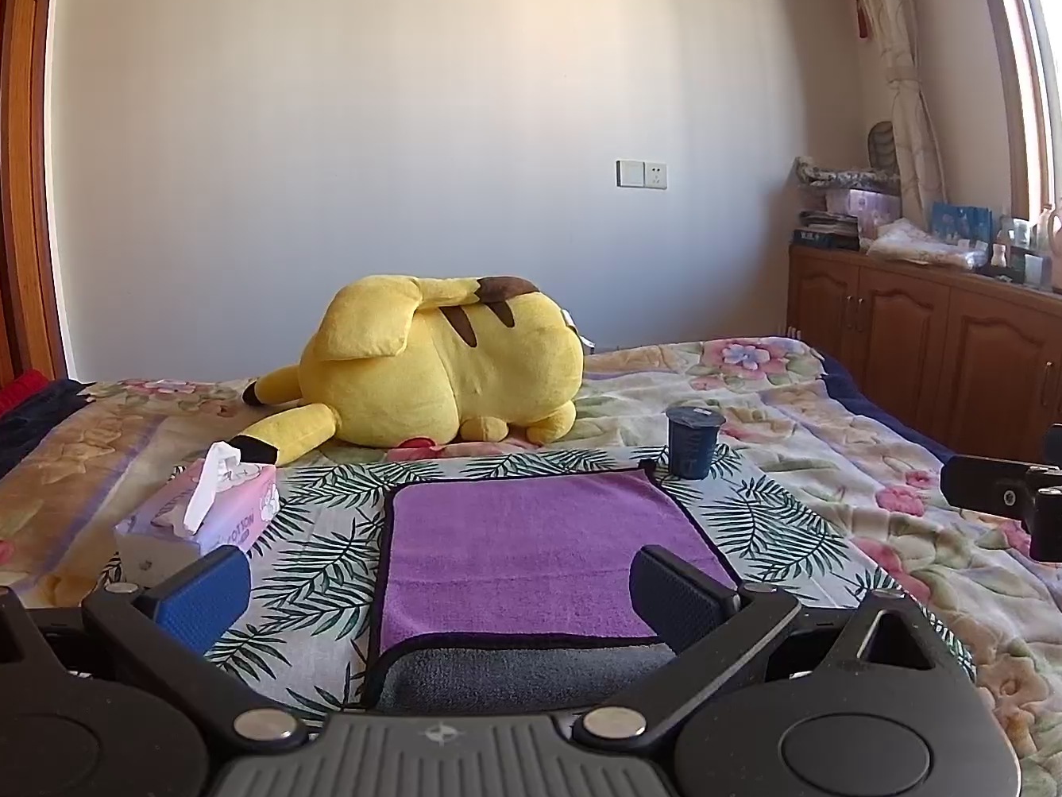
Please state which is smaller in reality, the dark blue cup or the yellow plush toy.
The dark blue cup.
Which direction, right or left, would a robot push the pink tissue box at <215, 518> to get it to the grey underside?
Right.
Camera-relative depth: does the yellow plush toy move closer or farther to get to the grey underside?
Closer.
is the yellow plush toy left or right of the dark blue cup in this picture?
Left.
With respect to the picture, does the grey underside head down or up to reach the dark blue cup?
Up.
